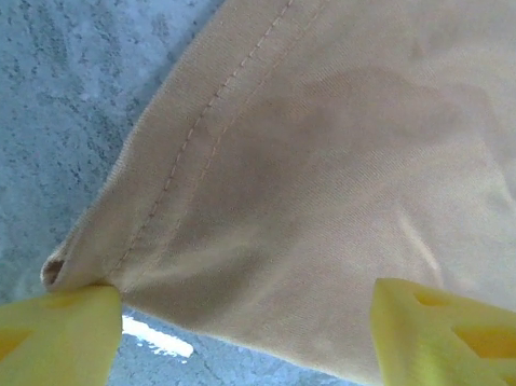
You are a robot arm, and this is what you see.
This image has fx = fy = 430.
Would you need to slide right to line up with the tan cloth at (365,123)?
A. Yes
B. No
A
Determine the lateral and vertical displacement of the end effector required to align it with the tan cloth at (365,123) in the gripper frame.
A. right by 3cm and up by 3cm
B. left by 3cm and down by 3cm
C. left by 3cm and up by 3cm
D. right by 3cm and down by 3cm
A
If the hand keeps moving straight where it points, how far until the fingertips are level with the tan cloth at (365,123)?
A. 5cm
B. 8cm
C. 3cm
C
